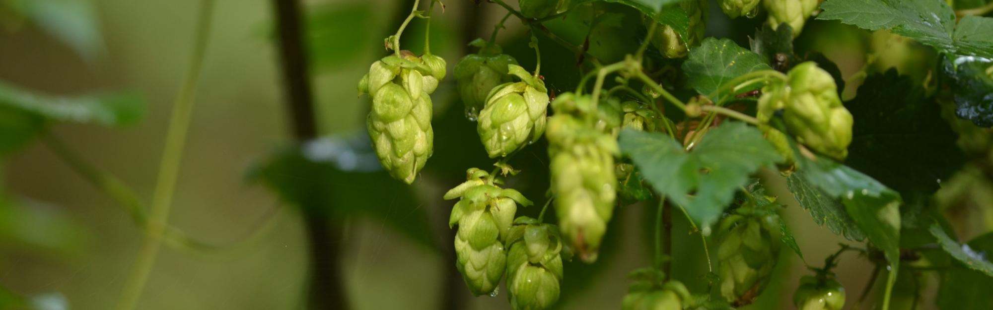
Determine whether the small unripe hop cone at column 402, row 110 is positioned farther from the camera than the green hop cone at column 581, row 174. Yes
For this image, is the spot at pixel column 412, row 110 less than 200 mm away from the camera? No
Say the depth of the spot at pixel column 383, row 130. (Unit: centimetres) 30 cm
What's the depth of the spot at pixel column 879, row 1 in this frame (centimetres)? 35 cm
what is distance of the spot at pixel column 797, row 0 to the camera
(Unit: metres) 0.35 m
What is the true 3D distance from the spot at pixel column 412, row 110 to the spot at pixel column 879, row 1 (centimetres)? 16 cm
